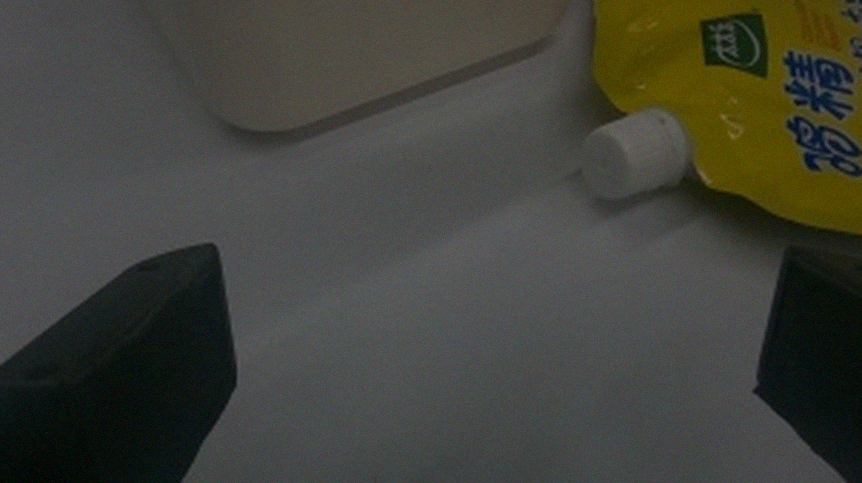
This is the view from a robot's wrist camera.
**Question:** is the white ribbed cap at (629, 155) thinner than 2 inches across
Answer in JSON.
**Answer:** {"answer": true}

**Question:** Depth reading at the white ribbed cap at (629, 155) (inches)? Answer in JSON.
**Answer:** {"answer_in": 6.2}

